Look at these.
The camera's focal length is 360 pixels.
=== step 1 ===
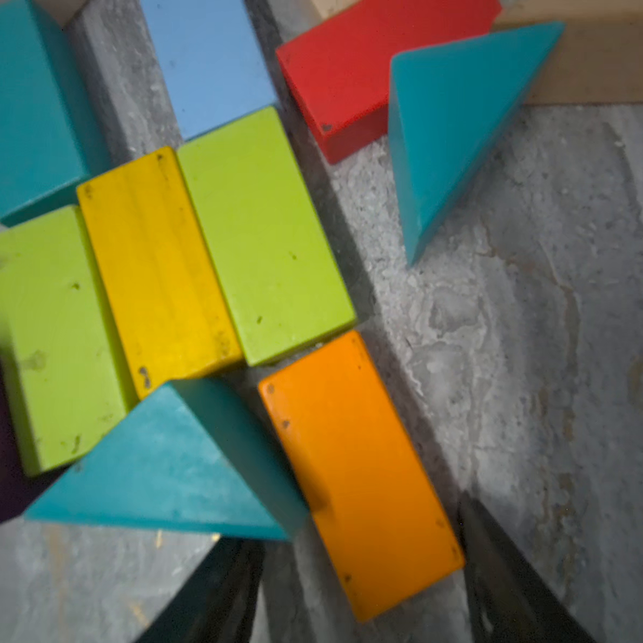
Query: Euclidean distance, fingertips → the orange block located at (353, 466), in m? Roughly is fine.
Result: About 0.02 m
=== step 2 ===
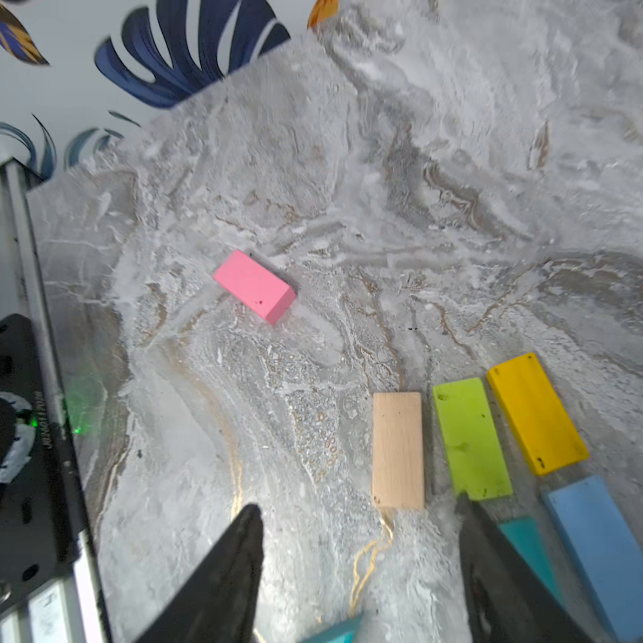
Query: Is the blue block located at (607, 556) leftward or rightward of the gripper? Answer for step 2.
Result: Right
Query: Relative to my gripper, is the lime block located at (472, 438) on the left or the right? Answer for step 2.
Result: Right
